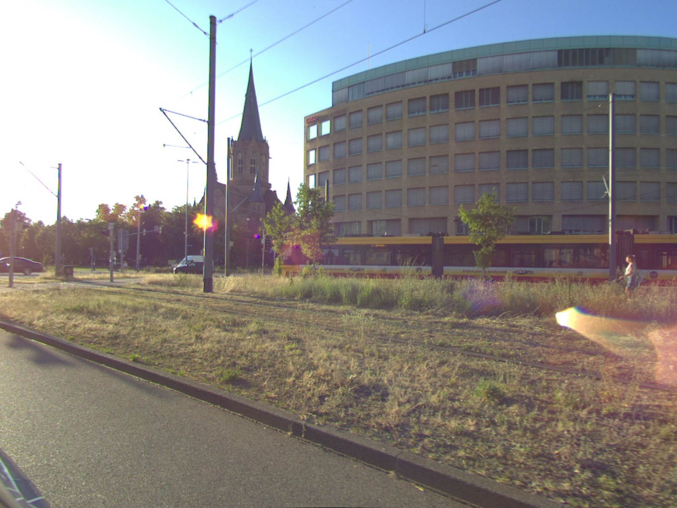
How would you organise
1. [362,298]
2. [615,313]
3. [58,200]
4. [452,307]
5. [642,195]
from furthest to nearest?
[642,195] > [58,200] > [362,298] > [452,307] > [615,313]

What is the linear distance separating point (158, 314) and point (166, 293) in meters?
7.61

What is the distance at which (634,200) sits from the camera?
45.0 m

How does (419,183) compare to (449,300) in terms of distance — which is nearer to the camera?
(449,300)

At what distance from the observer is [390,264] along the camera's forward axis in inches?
1203

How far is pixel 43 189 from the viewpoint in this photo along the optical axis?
2636cm

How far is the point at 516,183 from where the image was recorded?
46.5 m

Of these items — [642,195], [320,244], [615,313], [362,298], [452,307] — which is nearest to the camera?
[615,313]

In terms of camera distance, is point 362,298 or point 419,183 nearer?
point 362,298

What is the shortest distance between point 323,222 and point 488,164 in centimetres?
3469

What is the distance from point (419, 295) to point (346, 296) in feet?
7.55

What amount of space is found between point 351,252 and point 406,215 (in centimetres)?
1828

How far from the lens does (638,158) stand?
4504 cm

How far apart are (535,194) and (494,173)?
4739 mm

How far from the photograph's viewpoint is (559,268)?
26714mm

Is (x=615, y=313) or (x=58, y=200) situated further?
(x=58, y=200)

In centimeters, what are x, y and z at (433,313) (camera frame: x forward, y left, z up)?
(1036, -235, -143)

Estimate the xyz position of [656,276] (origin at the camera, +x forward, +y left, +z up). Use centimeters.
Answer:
(2504, -1877, -126)

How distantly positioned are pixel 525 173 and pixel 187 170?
41471mm

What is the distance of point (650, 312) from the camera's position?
8186mm

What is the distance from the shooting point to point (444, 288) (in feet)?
42.0

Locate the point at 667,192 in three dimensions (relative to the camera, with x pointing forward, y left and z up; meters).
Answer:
(45.30, -35.19, 6.41)

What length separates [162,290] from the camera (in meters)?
19.0
